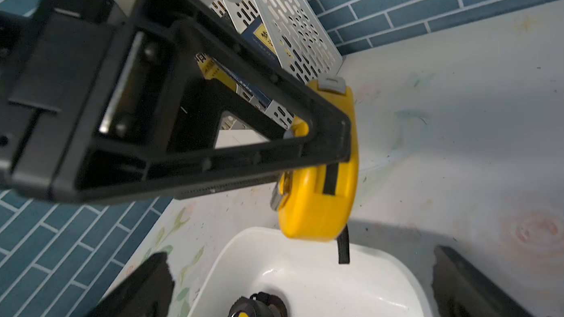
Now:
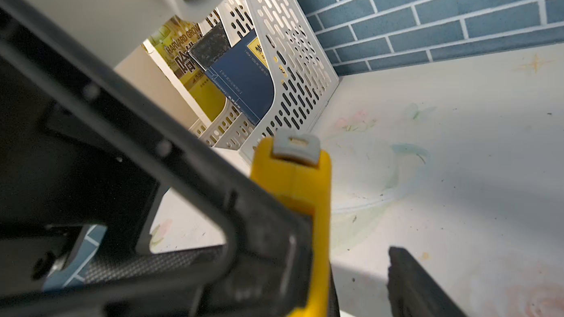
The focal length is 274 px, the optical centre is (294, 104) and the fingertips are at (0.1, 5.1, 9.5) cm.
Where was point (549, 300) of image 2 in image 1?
[536, 223]
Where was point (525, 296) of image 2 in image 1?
[515, 222]
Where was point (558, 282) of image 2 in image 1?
[544, 208]
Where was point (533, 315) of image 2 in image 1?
[522, 237]
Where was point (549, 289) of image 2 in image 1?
[536, 214]
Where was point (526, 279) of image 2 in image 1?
[517, 209]
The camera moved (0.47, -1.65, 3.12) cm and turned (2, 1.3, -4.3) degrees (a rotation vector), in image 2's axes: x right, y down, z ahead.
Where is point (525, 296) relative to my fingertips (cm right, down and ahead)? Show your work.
In image 1: (515, 222)
Lens distortion: small, but non-square pixels can throw off triangulation
Depth ≈ 20.1 cm
Right of the camera ≈ 17.0 cm
Down from the camera ≈ 13.1 cm
Offset = (right, down, depth) - fingertips = (17.0, 13.1, 20.1) - (0.1, 5.1, 9.5) = (16.9, 8.0, 10.6) cm
Between the fingers? no
